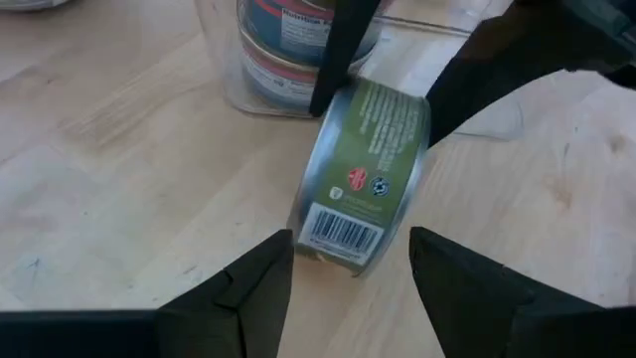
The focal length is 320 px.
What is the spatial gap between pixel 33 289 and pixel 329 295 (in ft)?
0.444

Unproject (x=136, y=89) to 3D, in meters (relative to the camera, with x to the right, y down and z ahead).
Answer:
(-0.115, -0.058, 0.200)

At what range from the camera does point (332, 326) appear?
158mm

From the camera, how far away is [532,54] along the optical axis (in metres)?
0.104

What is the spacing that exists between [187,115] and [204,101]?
15 mm

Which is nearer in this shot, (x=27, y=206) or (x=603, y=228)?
(x=27, y=206)

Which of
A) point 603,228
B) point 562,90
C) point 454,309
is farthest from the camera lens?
point 562,90

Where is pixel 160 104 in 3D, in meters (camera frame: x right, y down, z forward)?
(-0.099, -0.048, 0.198)

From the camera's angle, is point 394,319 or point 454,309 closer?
point 454,309

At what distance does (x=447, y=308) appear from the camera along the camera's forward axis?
81 millimetres

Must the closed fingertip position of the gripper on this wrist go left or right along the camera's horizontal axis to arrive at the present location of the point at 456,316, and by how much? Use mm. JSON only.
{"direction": "right", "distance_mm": 23}

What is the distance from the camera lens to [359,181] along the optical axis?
11.6 cm

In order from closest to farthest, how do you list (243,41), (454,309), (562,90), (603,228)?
1. (454,309)
2. (243,41)
3. (603,228)
4. (562,90)

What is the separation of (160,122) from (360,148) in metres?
0.136

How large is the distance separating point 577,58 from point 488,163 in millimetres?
128

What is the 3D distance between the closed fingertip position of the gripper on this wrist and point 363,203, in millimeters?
15

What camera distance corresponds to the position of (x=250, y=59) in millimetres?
181

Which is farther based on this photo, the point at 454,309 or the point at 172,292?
the point at 172,292

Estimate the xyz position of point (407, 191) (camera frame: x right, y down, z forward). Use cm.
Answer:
(3.2, 0.3, 11.7)

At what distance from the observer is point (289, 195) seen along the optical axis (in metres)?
0.186

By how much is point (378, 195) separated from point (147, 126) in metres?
0.149

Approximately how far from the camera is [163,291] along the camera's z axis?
0.152m

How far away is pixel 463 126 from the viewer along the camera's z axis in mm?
235

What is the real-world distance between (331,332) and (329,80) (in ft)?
0.387

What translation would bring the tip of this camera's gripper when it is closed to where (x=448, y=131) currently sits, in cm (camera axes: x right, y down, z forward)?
(4.2, -4.0, 2.2)

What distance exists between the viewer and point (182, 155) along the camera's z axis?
0.185 m

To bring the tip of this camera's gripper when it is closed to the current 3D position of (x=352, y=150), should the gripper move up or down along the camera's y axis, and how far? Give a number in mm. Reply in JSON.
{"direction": "up", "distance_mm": 30}
